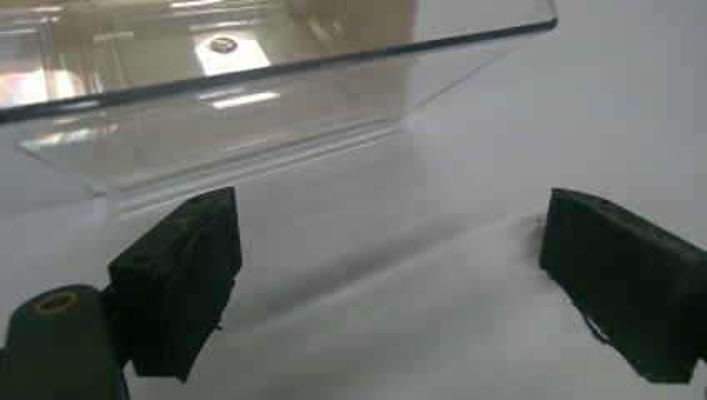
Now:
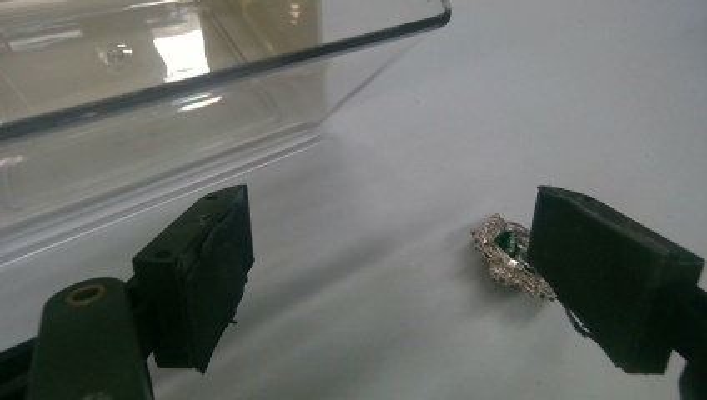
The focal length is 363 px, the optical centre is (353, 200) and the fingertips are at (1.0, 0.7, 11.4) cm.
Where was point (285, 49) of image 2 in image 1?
[372, 45]
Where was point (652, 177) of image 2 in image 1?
[700, 191]
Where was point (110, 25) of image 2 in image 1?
[214, 22]
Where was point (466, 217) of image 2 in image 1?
[527, 209]
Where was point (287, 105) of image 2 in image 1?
[372, 98]
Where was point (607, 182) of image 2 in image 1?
[654, 192]
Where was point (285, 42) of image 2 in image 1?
[373, 39]
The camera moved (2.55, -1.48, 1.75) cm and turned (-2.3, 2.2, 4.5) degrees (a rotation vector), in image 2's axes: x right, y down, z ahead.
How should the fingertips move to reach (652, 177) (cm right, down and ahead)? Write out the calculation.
Same point in image 1: (700, 191)
Lens distortion: small
Without the rotation = (700, 191) rotated by (2.3, -2.2, -4.5) degrees = (673, 151)
Disparity in y = 151 - 177 = -26 px
Pixels from centre = 151 - 200 = -49 px
Depth = (focal length * move down - pixels from centre * move ahead) / disparity = (363 * (-1.48) - (-49) * 1.75) / (-26) = (-537.24 - (-85.75)) / (-26) = -451.49 / (-26) = 17.4 cm
Right of the camera: about 14.5 cm
Down from the camera: about -1.1 cm
Offset = (right, down, depth) - fingertips = (14.5, -1.1, 17.4) - (1.0, 0.7, 11.4) = (13.5, -1.8, 6.0) cm
Would the fingertips close on that exact spot? no
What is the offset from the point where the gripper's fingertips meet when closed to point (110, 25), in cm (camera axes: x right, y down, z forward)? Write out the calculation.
Same point in image 1: (214, 22)
Lens distortion: small
Without the rotation = (214, 22) rotated by (2.3, -2.2, -4.5) degrees = (180, 13)
Disparity in x = 180 - 110 = 70 px
Pixels from centre = 180 - 353 = -173 px
Depth = (focal length * move right - pixels from centre * move ahead) / disparity = (363 * 2.55 - (-173) * 1.75) / 70 = (925.65 - (-302.75)) / 70 = 1228.4 / 70 = 17.5 cm
Right of the camera: about -11.8 cm
Down from the camera: about -8.6 cm
Offset = (right, down, depth) - fingertips = (-11.8, -8.6, 17.5) - (1.0, 0.7, 11.4) = (-12.8, -9.3, 6.1) cm
Would the fingertips close on that exact spot? no
